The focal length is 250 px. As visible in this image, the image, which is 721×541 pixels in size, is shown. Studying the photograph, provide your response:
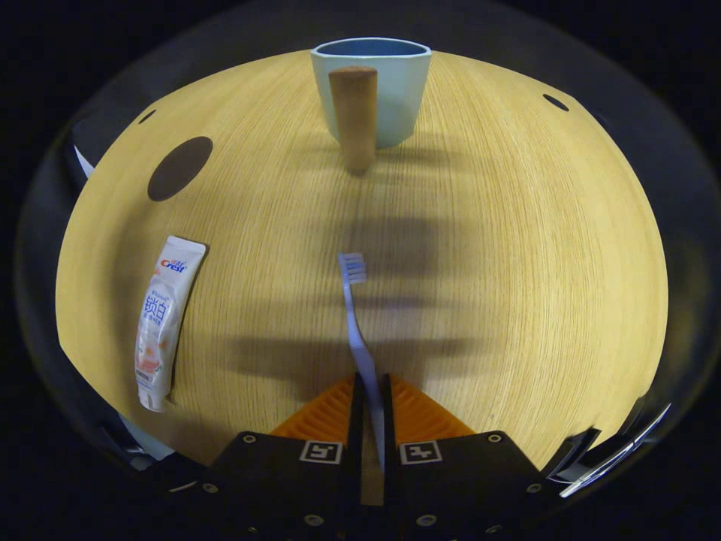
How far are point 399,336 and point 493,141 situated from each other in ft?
0.648

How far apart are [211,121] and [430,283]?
0.303 metres

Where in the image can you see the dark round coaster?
[179,167]

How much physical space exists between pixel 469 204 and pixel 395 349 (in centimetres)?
11.5

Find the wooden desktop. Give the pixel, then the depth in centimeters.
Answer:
[526, 263], 13.3 centimeters

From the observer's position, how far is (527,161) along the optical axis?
0.152 metres

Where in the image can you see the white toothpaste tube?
(161, 319)

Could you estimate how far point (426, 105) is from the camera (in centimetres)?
17.1

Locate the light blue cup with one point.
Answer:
(389, 83)

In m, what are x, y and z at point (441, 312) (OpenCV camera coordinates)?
(0.046, 0.027, 0.129)

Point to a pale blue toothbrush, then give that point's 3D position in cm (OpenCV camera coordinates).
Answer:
[354, 315], at (-0.3, 2.9, 13.1)

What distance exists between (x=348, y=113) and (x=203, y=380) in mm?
203

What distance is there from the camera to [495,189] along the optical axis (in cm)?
14.6

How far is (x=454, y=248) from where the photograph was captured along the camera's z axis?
13.7cm

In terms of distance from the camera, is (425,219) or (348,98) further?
(425,219)

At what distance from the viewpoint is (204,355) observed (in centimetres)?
12.8

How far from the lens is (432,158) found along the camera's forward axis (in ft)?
0.504

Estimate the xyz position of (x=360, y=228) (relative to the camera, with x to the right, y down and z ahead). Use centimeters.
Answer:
(0.0, -2.9, 14.3)

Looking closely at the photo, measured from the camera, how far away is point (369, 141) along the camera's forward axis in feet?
0.386

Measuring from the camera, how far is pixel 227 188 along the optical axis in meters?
0.156

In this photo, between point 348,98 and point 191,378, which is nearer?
point 348,98

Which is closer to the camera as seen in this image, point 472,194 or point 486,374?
point 486,374
